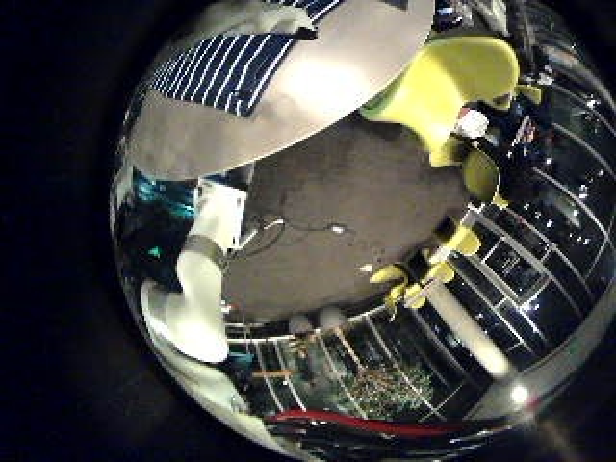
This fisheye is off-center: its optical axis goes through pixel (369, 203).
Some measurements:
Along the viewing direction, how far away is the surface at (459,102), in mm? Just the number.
691

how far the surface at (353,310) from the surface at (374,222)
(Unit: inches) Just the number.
111.5

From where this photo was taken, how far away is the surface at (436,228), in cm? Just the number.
256.5

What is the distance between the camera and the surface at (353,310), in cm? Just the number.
302.7

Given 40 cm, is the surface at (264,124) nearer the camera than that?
yes

